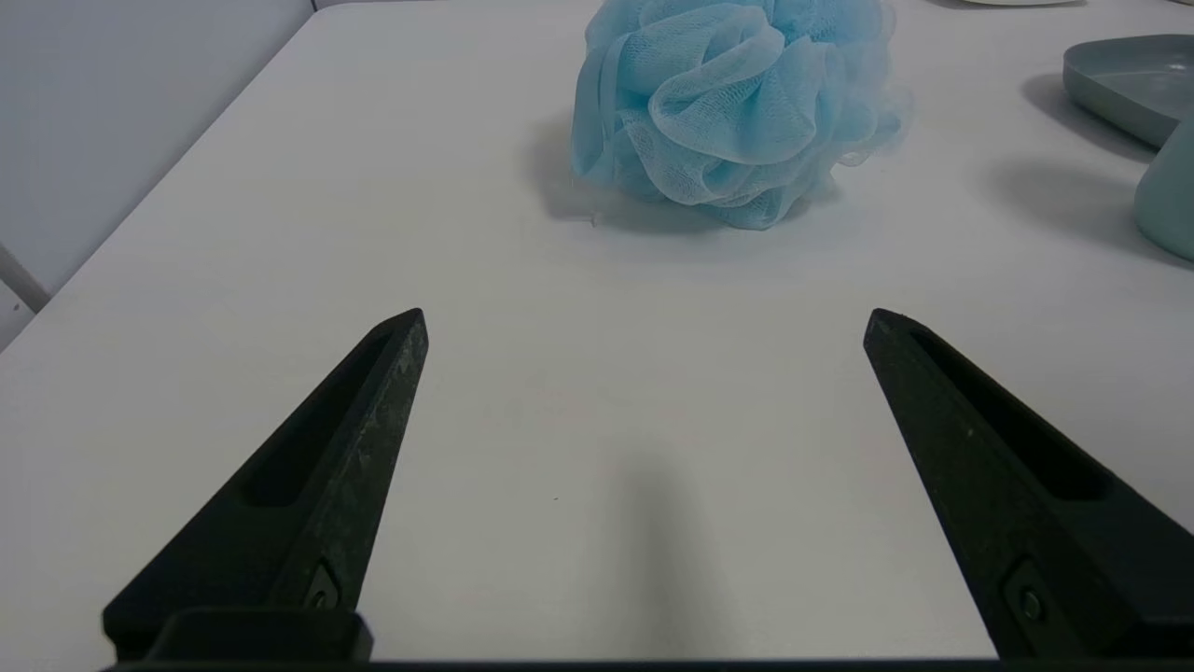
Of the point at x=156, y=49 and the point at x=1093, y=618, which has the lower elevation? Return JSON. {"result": "point at x=156, y=49"}
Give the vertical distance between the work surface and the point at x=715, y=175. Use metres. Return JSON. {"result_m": 0.034}
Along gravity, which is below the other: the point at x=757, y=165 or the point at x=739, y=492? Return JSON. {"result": "point at x=739, y=492"}
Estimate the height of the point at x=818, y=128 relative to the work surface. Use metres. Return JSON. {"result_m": 0.057}
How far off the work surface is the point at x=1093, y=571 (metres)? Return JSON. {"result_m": 0.108}
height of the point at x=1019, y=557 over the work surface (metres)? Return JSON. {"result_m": 0.097}
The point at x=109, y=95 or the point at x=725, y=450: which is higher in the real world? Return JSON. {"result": "point at x=109, y=95"}
